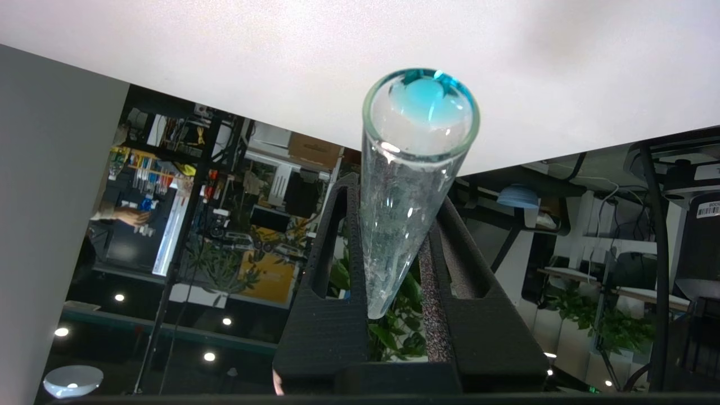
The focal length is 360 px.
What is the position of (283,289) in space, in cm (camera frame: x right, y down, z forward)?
(-66.8, 83.0, 333.6)

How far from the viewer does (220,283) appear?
3188 millimetres

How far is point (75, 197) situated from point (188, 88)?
1.685 ft

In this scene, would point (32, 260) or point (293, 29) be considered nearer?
point (293, 29)

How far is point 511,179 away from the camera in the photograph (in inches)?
72.13

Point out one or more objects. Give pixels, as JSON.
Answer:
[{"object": "clear test tube", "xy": [413, 185]}]

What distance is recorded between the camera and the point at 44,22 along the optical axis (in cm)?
30.7

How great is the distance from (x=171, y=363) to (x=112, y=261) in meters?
1.051

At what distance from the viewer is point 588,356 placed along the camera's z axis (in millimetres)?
2572

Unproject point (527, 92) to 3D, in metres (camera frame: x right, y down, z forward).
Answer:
(0.098, -0.061, 0.207)

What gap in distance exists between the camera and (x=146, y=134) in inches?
98.85

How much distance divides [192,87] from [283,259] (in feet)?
9.053

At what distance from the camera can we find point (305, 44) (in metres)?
0.223

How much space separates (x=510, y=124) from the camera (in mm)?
257

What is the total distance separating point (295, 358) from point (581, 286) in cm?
315.0

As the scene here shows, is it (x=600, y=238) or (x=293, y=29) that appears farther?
(x=600, y=238)

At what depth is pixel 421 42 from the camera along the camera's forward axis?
7.32 inches

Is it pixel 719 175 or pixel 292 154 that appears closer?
pixel 719 175
